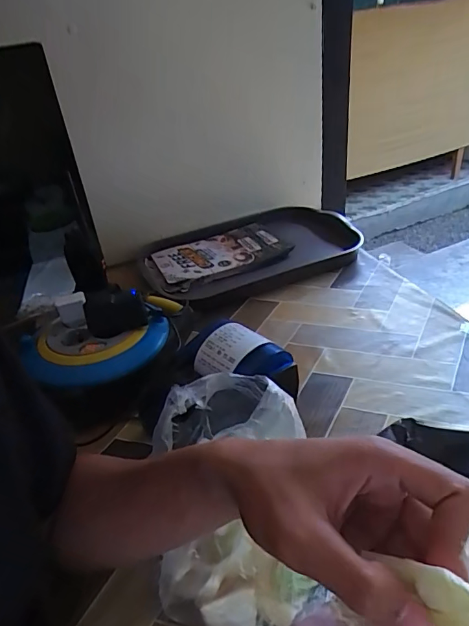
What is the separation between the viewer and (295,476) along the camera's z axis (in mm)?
220

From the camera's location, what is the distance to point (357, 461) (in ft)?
0.71

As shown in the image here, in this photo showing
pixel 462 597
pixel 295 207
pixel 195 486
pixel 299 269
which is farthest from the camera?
pixel 295 207

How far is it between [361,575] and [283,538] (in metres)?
0.04

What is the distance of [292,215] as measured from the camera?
995 mm

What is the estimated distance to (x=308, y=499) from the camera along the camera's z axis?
0.21 metres

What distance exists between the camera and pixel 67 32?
71.2cm

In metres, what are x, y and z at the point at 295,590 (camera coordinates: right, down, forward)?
(0.047, 0.214, 0.353)

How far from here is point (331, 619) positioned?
338mm

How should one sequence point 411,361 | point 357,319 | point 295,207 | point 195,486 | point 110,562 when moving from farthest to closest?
point 295,207
point 357,319
point 411,361
point 110,562
point 195,486

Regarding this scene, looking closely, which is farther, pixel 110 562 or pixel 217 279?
pixel 217 279

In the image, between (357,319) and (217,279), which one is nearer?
(357,319)

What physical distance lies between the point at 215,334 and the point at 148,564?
235 millimetres

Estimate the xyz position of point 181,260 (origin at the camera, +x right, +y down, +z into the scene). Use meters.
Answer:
(-0.098, -0.098, 0.849)

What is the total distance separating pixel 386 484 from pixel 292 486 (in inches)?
1.71

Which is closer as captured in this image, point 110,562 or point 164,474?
point 164,474

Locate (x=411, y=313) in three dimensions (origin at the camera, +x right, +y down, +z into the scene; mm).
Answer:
(265, 0, 684)

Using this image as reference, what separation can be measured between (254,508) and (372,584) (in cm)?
6.4

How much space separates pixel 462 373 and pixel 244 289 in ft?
1.12

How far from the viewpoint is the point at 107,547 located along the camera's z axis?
322mm

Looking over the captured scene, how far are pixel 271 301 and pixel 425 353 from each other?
0.24m

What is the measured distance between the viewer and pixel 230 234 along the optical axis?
929mm

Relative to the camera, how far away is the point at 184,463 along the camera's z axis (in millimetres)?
287
